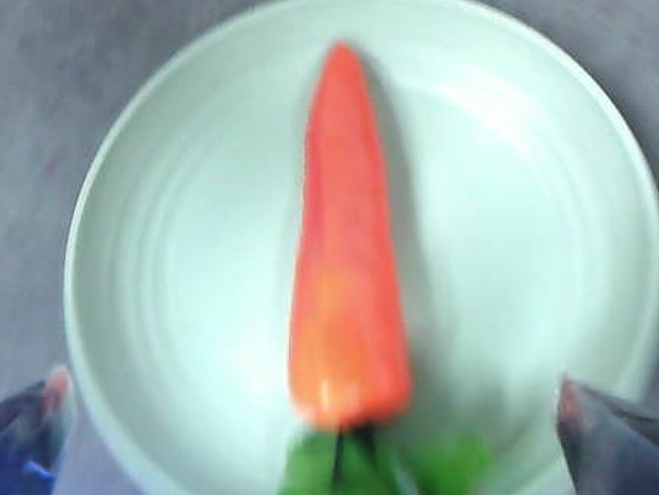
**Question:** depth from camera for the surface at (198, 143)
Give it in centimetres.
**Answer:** 27 cm

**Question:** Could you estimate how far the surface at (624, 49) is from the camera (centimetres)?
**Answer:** 25 cm

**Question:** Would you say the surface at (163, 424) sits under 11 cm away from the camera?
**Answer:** no

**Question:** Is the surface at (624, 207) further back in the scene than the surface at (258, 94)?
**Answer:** no

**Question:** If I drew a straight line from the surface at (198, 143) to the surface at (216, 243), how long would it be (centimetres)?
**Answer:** 4 cm

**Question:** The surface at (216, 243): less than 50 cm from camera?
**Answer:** yes

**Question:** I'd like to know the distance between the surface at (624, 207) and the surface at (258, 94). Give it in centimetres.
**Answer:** 14 cm

